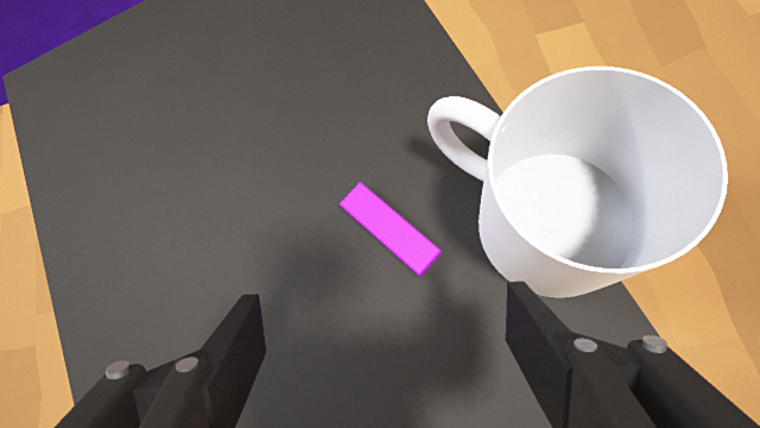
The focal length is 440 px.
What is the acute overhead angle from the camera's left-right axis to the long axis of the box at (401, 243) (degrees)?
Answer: 43
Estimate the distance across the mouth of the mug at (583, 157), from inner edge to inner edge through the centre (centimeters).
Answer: 7.3
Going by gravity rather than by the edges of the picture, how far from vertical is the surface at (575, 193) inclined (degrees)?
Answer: 90
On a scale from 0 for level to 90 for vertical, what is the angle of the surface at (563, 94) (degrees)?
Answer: 90
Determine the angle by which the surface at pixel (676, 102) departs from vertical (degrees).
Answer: 1
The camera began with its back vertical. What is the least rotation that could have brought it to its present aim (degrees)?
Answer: 71
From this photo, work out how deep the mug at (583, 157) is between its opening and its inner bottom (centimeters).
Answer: 7.3
